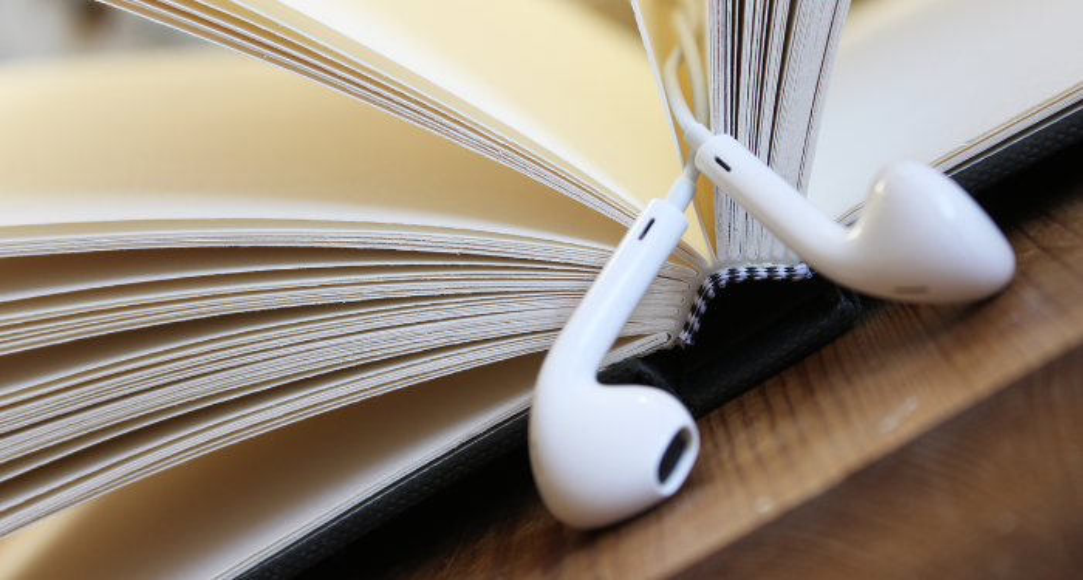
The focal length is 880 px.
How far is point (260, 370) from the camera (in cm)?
11.5
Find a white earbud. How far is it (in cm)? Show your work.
Position in the image: (610, 421)
Edges: (588, 526), (678, 180)
Apparent size = sqrt((678 - 588)^2 + (526 - 180)^2) = 358 px
True size ≈ 3.8 cm
Distance from the camera = focal length * true size / apparent size = 880 * 3.8 / 358 = 9.3 cm
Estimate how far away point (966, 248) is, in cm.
8.6
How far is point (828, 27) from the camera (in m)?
0.107
